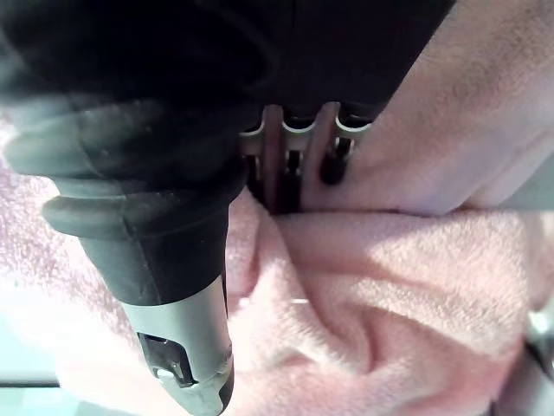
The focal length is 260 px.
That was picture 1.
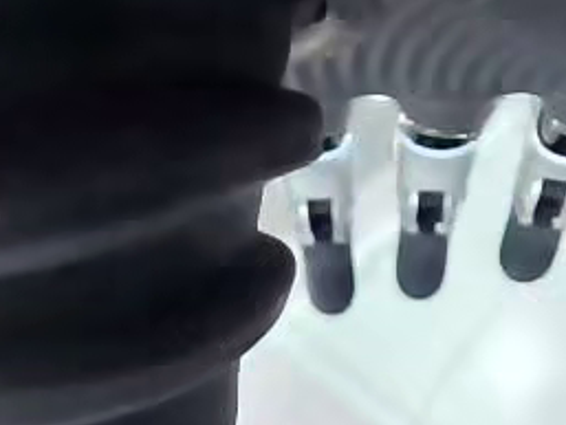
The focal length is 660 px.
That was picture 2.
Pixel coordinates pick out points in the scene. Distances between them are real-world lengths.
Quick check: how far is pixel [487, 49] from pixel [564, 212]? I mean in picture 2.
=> 3.2 inches
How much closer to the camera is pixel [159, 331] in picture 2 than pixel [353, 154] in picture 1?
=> 2.1 inches
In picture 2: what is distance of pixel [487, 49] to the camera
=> 3.7 inches
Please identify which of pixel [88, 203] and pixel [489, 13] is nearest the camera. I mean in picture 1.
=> Pixel [88, 203]
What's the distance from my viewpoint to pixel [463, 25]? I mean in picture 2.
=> 3.5 inches
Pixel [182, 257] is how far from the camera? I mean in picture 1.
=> 2.5 inches
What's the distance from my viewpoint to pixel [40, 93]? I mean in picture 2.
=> 2.0 inches
